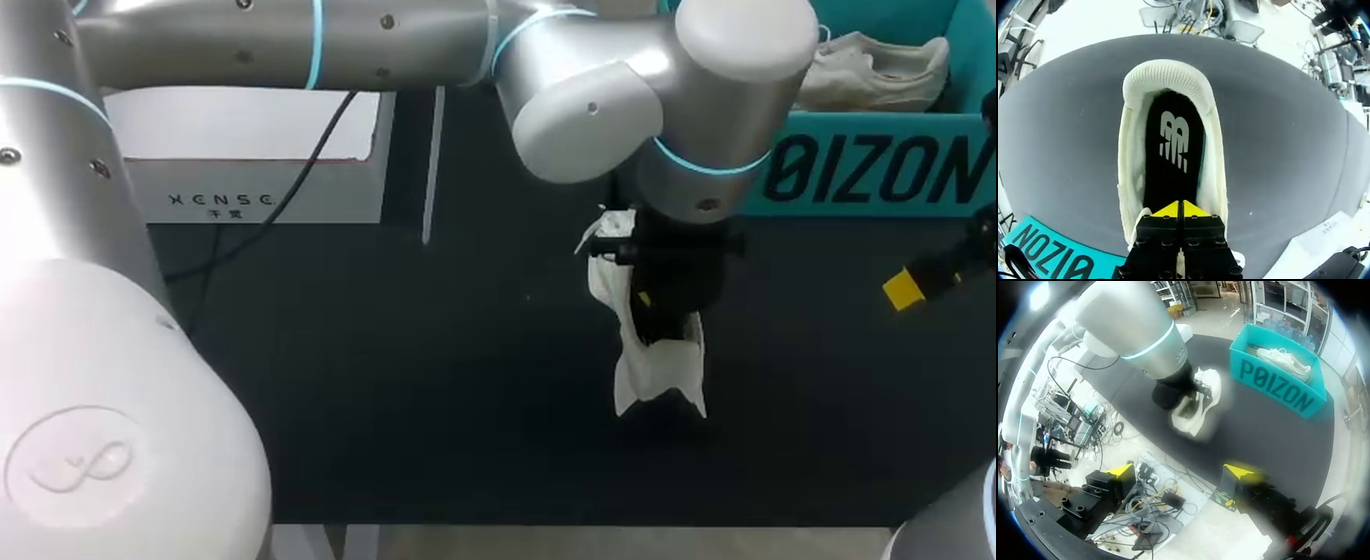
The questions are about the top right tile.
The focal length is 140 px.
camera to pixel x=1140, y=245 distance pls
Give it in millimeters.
It's roughly 58mm from the lens.
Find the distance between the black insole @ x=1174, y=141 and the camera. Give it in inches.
About 5.4in from the camera.
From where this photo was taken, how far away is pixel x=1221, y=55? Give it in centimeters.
It's about 16.9cm away.
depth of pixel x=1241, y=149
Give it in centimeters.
Pixel x=1241, y=149 sits about 18.3cm away.
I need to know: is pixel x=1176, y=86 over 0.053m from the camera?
Yes.
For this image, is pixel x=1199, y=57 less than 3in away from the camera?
No.
